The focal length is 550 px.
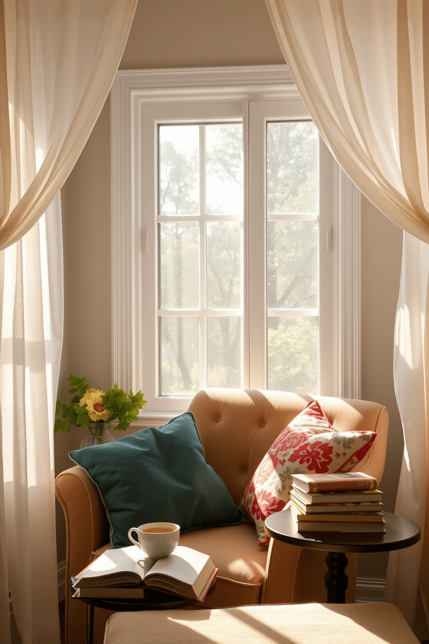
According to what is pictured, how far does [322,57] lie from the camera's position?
6.40 feet

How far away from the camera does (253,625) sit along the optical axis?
1247mm

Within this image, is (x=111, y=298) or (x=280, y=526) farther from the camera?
(x=111, y=298)

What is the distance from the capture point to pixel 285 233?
267 centimetres

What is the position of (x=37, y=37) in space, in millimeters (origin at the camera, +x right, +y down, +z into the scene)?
(-638, -1025, 1997)

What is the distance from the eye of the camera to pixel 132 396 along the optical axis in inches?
99.0

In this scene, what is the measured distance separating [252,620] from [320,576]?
2.18 feet

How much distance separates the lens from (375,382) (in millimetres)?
2531

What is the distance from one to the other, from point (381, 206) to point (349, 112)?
1.21 feet

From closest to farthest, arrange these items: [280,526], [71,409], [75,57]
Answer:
[280,526]
[75,57]
[71,409]

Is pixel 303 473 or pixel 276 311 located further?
pixel 276 311

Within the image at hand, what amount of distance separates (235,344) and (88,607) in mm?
1334

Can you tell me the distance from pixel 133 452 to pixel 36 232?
91 centimetres

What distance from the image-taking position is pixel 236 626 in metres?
1.25

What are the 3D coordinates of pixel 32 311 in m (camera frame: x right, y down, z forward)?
(-0.68, -0.04, 2.08)

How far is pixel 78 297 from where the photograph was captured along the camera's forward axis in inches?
108

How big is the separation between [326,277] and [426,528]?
3.83 ft

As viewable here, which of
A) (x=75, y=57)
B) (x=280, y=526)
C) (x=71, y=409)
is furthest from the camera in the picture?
(x=71, y=409)

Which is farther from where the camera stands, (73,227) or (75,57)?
(73,227)

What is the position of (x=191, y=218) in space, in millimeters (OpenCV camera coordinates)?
(-112, -510, 2725)

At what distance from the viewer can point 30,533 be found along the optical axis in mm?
2064

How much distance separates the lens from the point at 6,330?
2020mm

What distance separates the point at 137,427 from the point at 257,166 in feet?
4.53
